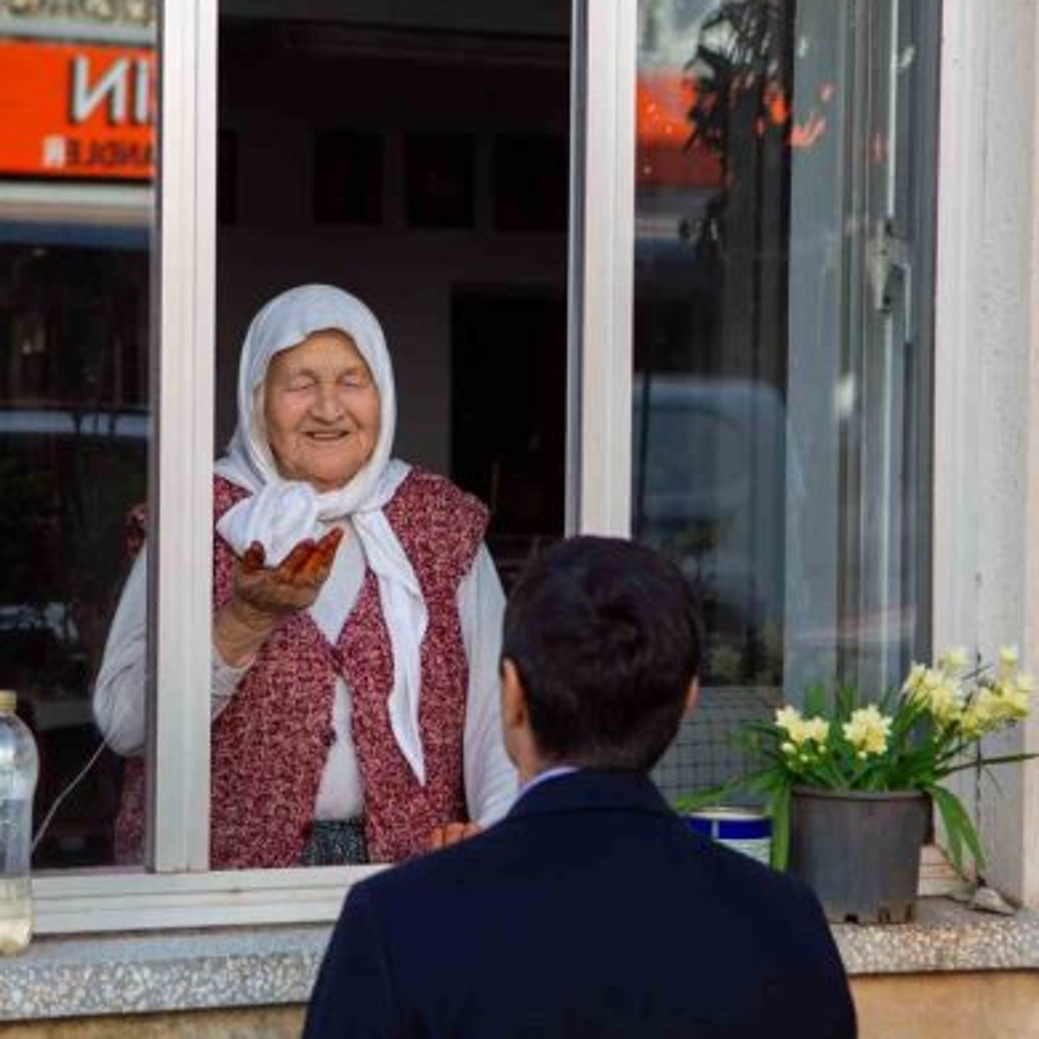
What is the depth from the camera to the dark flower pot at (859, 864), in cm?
390.4
